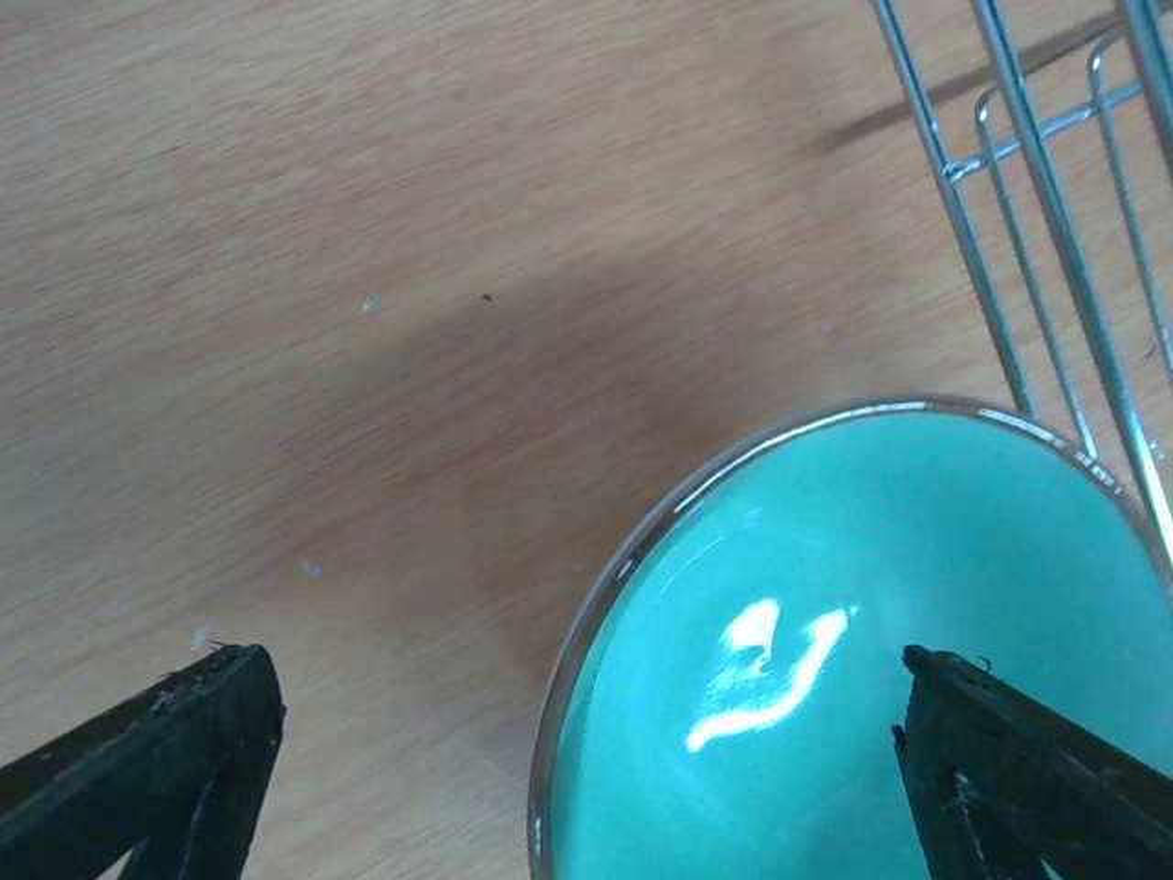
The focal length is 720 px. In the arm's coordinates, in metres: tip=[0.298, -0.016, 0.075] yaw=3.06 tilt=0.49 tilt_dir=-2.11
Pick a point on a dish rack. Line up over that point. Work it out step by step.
Dish rack: pixel (1109, 32)
Going straight down, the gripper lands at: (518, 580)
Offset right in the picture ≈ 0.155 m
Offset up in the picture ≈ 0.140 m
Picture right, in the arm's axes = (cos(yaw), sin(yaw)) = (cos(3.06), sin(3.06)) = (-0.997, 0.082)
Picture up, in the arm's axes = (-sin(yaw), cos(yaw)) = (-0.082, -0.997)
Move = offset right · picture right + offset up · picture up = 0.155 · (-0.997, 0.082) + 0.140 · (-0.082, -0.997) = (-0.166, -0.127) m
Target = tip + move = (0.298, -0.016) + (-0.166, -0.127) = (0.132, -0.143) m
Length of the move = √((-0.166)² + (-0.127)²) = 0.209 m
Lined up before the move (within 0.02 m)? 0.209 ≥ 0.02, so no
